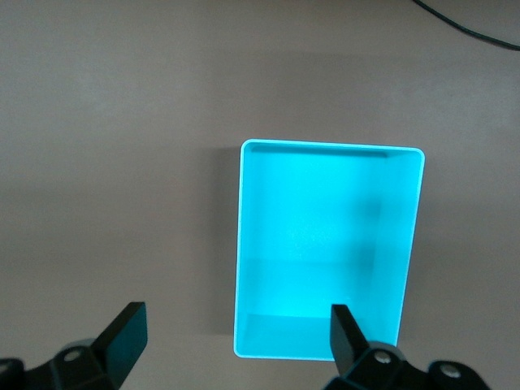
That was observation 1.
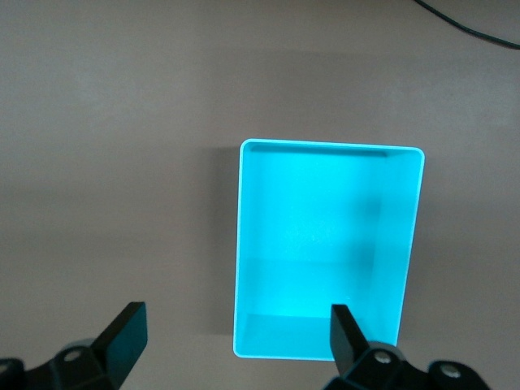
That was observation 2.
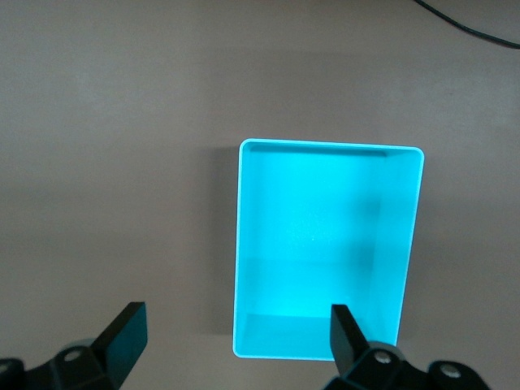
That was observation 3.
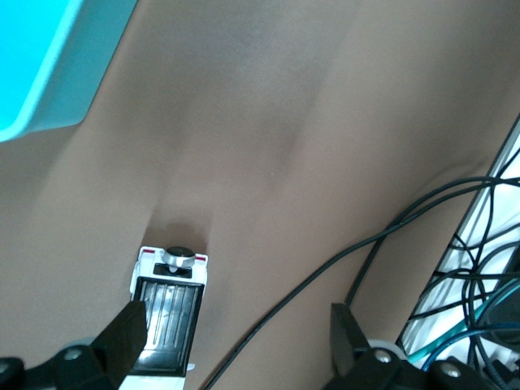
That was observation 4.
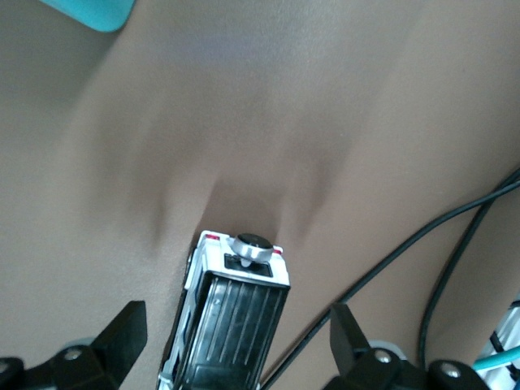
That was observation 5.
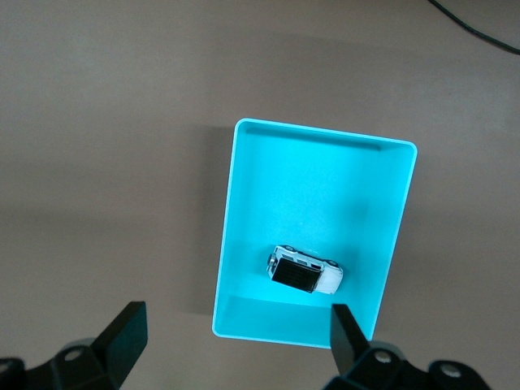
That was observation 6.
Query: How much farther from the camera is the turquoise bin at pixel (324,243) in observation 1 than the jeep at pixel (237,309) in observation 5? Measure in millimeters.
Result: 365 mm
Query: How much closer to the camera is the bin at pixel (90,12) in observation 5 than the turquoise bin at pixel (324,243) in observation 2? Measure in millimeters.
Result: 388 mm
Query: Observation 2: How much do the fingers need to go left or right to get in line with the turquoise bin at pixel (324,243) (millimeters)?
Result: Right 118 mm
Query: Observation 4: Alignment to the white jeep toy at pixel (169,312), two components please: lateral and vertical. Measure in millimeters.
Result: Left 55 mm / down 30 mm
